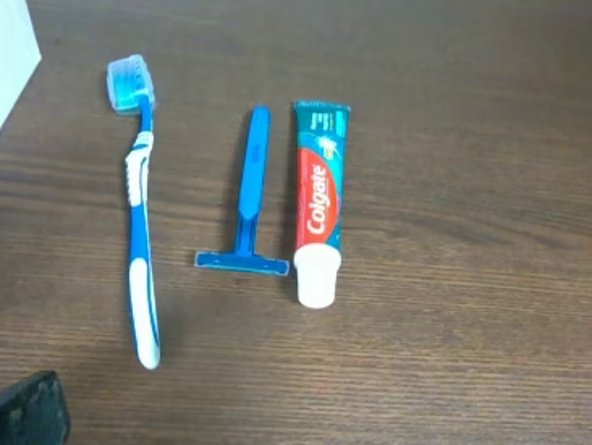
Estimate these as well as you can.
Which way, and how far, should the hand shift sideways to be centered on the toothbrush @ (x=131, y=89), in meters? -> left 0.11 meters
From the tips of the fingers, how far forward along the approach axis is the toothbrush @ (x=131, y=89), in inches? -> approximately 9 inches
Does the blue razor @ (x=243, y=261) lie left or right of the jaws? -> left
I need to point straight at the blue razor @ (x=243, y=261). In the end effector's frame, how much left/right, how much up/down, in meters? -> left 0.04 meters, down 0.06 meters
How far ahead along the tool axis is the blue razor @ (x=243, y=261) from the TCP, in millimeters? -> approximately 146 millimeters
